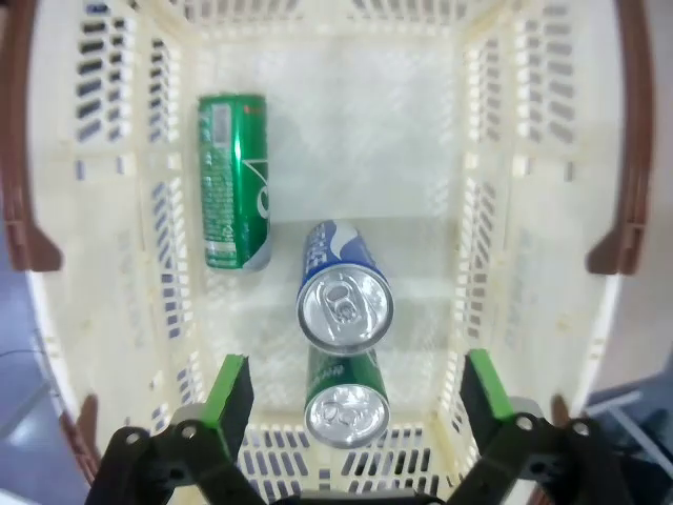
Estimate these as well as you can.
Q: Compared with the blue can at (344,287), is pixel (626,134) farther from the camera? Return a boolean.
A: false
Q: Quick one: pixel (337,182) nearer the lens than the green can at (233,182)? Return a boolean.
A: false
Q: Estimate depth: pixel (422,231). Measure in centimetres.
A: 31.8
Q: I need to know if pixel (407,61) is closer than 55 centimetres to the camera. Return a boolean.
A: true
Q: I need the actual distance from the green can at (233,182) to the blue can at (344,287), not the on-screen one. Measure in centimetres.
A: 11.7
